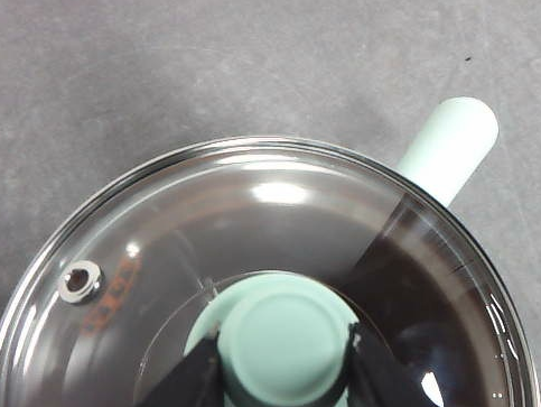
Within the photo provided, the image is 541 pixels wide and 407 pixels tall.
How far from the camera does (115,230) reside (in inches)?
6.52

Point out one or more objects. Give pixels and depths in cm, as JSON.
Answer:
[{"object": "small steel vent", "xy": [82, 281], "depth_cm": 16.1}, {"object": "lid", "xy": [255, 289], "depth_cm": 11.3}]

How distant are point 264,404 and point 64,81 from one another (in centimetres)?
33.1

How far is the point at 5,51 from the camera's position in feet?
1.240

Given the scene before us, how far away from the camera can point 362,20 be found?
0.418 meters

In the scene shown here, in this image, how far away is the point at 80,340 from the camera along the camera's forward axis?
0.158m

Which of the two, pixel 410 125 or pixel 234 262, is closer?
pixel 234 262

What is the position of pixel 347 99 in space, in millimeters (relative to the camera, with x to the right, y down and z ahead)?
(58, -78, 383)

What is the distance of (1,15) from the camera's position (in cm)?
39.2

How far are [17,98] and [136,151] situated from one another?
0.092m

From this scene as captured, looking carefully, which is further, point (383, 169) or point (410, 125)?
point (410, 125)

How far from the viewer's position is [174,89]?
1.227 ft

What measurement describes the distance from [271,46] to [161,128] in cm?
11.0

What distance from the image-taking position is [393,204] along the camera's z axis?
174 mm

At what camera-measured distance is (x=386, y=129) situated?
1.226 ft

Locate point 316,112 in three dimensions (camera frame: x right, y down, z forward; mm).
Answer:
(34, -67, 375)

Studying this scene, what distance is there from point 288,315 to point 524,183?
0.314 meters

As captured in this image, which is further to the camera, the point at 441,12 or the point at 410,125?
the point at 441,12
